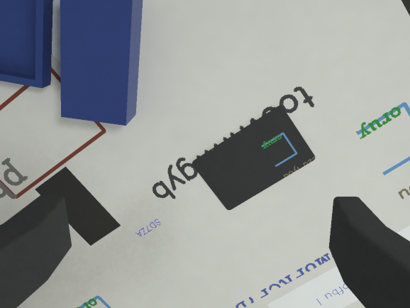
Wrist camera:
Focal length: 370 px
Question: What's the along-axis gap between the gripper tips and the block? (Unit: centimetres) Format: JSON
Answer: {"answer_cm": 15.0}

Question: Do we move right or left to line up with the card? Format: JSON
Answer: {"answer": "right"}

Question: What distance is the card from the camera at? (Unit: centimetres) Format: JSON
Answer: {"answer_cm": 30.0}

Question: In which lateral direction, left or right, does the block sit relative to the gripper? Format: JSON
Answer: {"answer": "left"}

